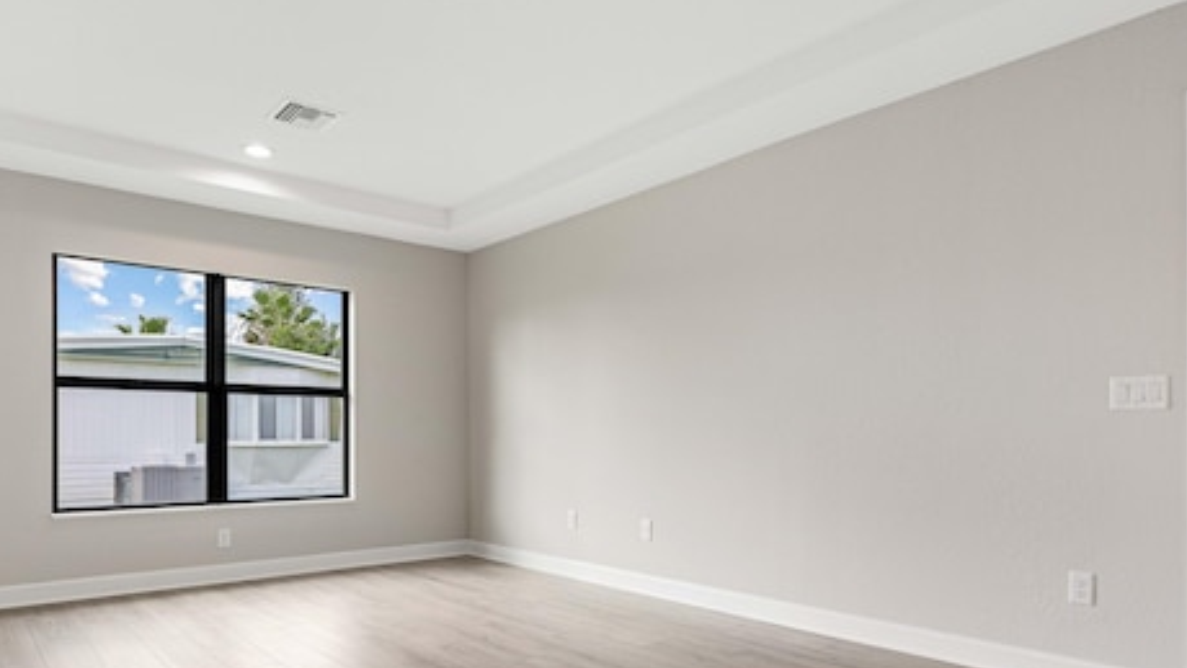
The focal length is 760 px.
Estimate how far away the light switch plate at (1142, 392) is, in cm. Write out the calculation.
Edge pixels: (1107, 393), (1169, 392)
Actual span ~ 22.5 cm
Apparent span = sqrt((1169 - 1107)**2 + (393 - 392)**2) = 62 px
Distance from the camera = focal length * actual span / apparent span = 760 * 22.5 / 62 = 275.8 cm
